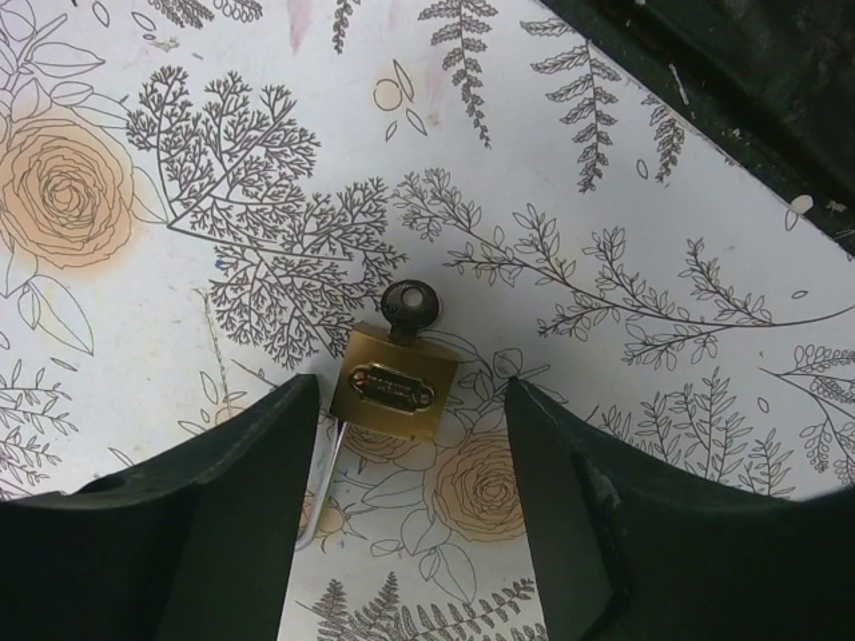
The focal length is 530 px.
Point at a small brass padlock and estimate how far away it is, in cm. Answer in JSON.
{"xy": [396, 377], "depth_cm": 13.9}
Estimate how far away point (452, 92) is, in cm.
13.0
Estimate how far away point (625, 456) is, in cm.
9.0
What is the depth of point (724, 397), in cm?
15.2
